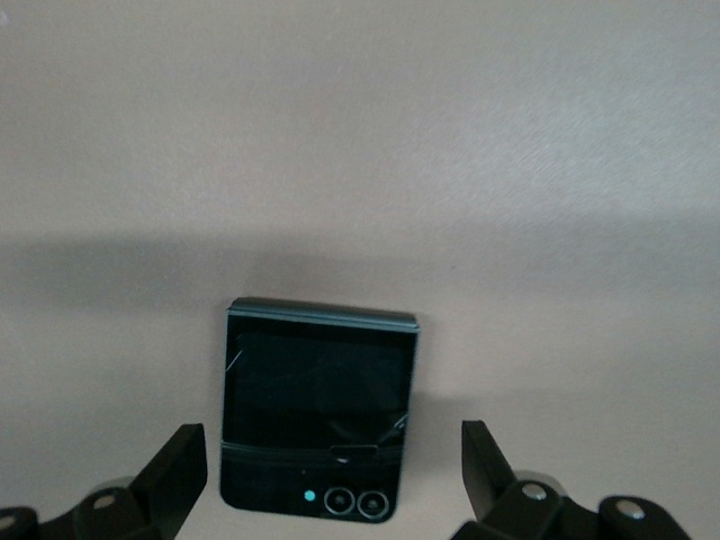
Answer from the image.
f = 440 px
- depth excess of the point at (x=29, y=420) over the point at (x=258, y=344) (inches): 0.9
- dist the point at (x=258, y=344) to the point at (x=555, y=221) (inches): 4.8
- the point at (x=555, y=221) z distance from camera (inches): 6.6
